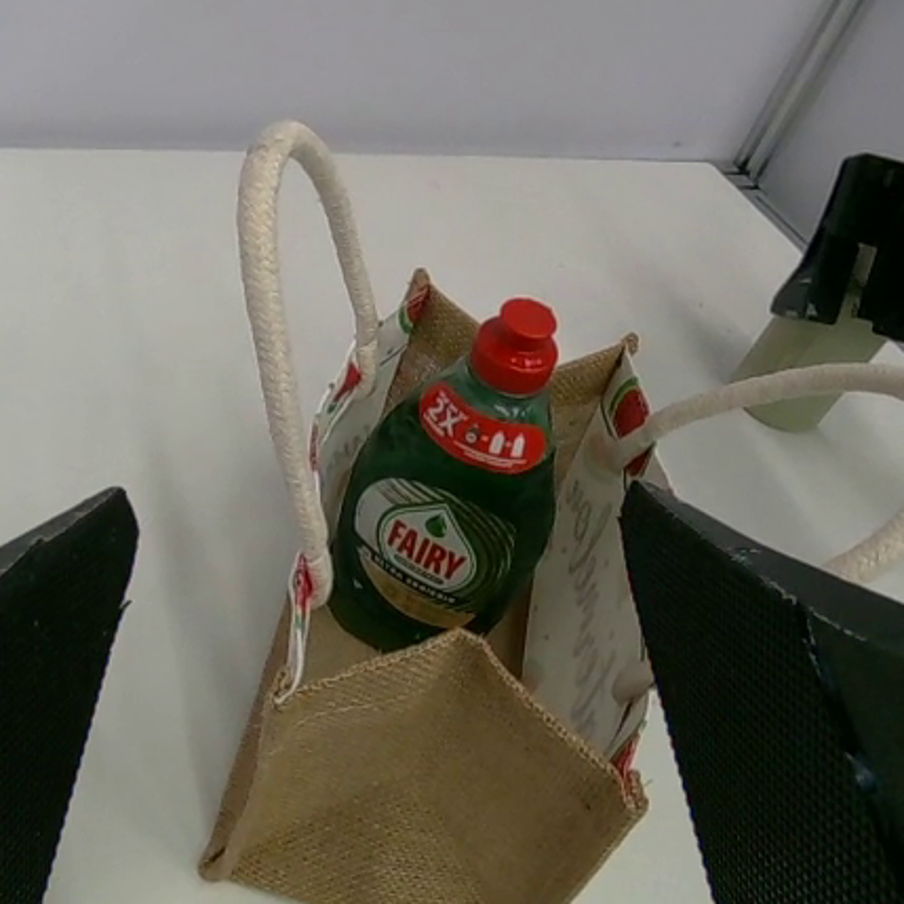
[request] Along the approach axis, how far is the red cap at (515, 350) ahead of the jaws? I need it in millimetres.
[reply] 120
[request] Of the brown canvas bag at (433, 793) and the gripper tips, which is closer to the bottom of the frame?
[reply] the brown canvas bag at (433, 793)
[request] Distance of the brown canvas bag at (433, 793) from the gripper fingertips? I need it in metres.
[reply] 0.174
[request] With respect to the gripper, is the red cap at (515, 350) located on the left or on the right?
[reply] right
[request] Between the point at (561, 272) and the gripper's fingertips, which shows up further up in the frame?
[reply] the point at (561, 272)
